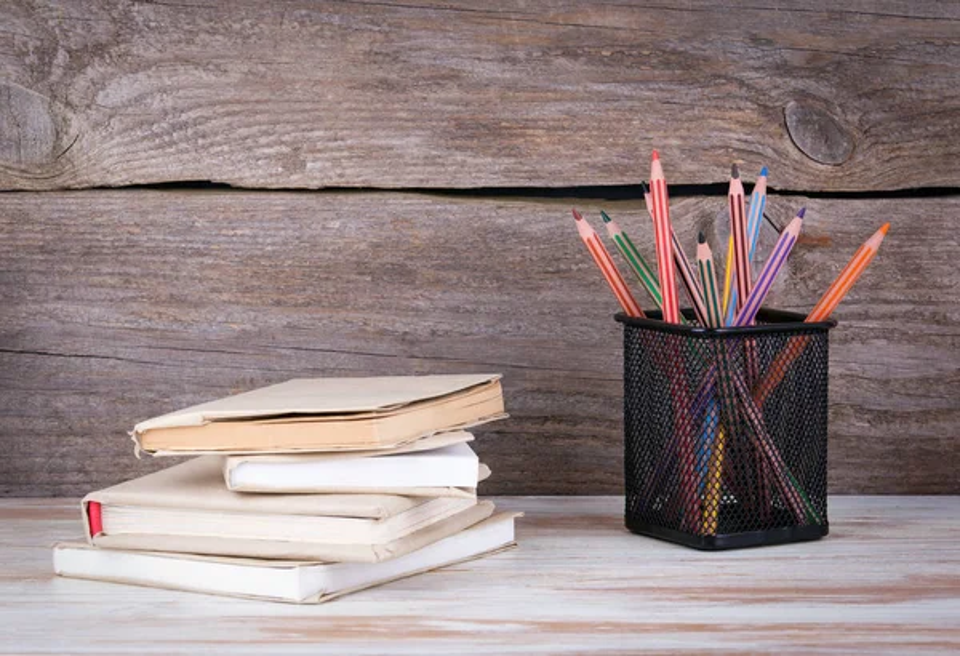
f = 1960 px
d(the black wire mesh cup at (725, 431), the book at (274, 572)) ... 22.0 cm
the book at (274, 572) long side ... 19.7 cm
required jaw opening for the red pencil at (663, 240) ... 0.7 cm
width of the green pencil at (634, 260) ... 0.7 cm
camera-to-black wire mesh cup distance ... 90.2 cm
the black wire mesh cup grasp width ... 9.2 cm
